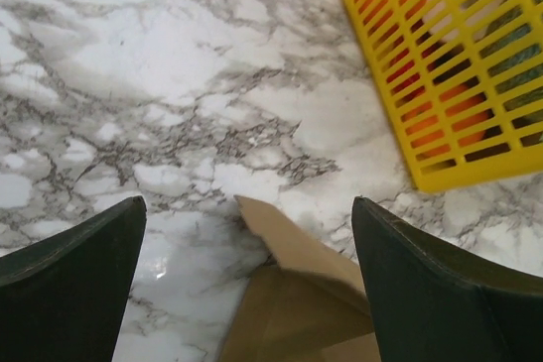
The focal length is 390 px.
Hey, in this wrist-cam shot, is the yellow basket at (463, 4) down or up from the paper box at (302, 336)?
Up
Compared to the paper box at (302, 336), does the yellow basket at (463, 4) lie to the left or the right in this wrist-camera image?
Right
